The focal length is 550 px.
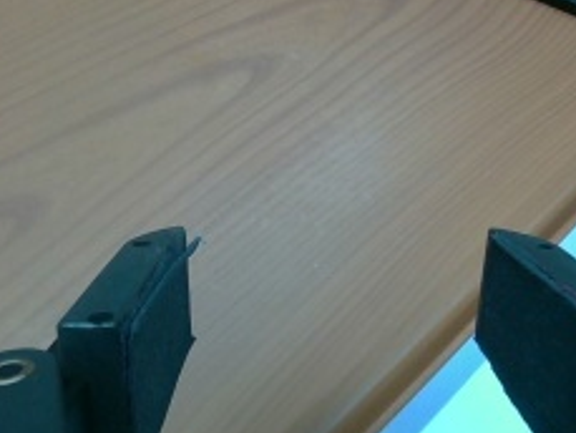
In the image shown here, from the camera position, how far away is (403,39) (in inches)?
8.83

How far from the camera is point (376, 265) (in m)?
0.170

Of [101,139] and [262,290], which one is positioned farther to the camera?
[101,139]

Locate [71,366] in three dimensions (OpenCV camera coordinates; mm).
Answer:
(-28, 20, 70)

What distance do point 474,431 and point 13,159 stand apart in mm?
169

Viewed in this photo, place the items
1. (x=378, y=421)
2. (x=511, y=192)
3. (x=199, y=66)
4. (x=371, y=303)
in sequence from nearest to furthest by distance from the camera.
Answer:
(x=378, y=421) < (x=371, y=303) < (x=511, y=192) < (x=199, y=66)

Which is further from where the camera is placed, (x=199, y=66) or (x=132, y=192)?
(x=199, y=66)

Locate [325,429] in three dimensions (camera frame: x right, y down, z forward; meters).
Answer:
(0.010, 0.057, 0.144)

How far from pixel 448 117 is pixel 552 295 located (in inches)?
5.28

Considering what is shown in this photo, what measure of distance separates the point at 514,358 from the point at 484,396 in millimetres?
69

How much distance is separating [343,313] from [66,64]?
0.467 ft

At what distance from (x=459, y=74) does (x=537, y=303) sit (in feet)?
0.494

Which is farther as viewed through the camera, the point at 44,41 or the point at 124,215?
the point at 44,41

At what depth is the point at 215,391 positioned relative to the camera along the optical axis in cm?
14.8

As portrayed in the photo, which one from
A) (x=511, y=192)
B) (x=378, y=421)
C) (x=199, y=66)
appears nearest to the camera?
(x=378, y=421)

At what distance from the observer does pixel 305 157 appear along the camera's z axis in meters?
0.191

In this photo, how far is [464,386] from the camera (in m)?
0.153

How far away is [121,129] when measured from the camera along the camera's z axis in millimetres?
194

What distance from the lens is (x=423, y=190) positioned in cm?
18.6

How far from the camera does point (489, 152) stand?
0.196 metres

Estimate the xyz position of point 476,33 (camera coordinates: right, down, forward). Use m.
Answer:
(0.077, -0.075, 0.227)

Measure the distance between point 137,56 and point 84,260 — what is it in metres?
0.088

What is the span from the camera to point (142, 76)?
208mm
